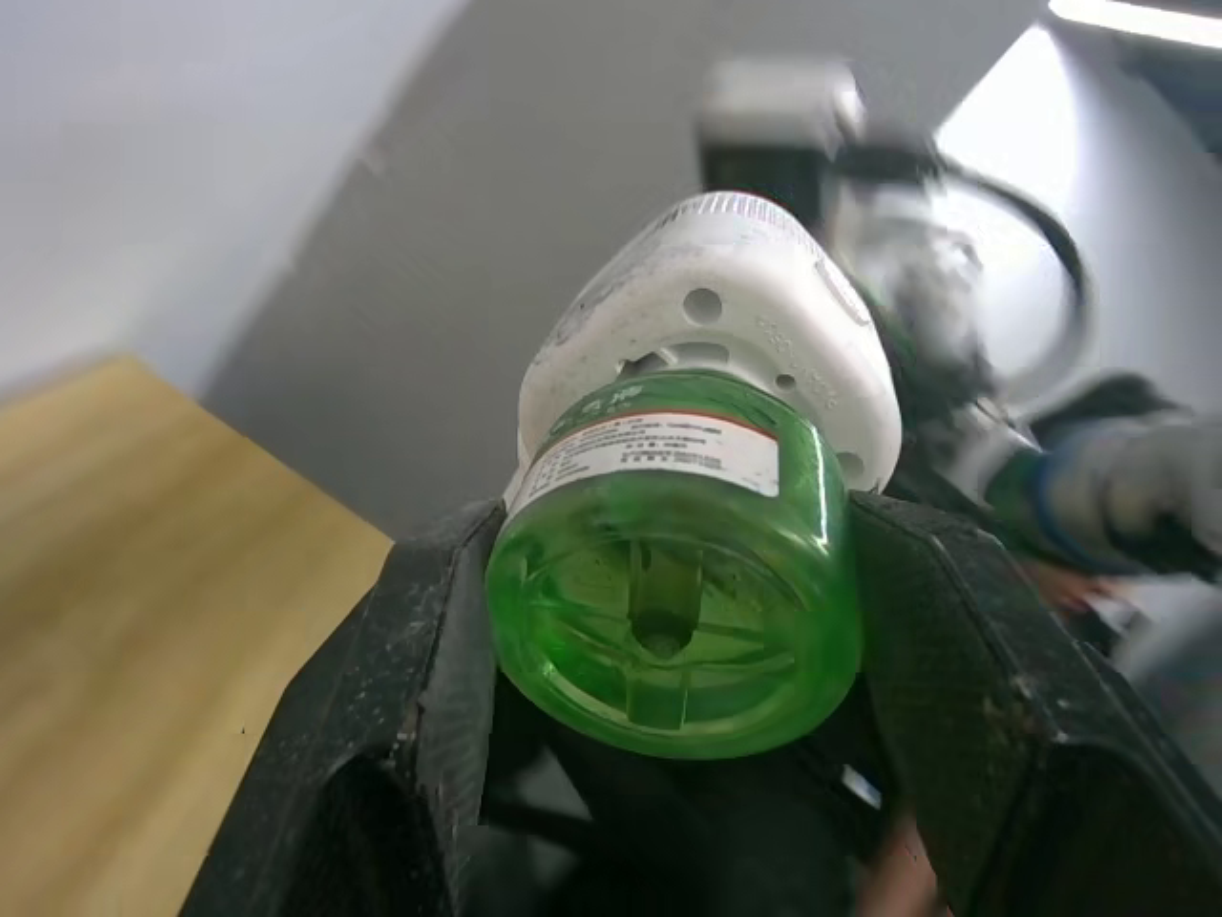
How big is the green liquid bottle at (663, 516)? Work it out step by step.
True size: about 4.9 cm
Endpoints: (648, 375), (689, 757)
Size in pixels = sqrt((689 - 648)^2 + (757 - 375)^2) = 384 px
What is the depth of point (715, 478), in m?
0.08
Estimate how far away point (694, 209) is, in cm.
12.7
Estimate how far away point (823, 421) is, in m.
0.12
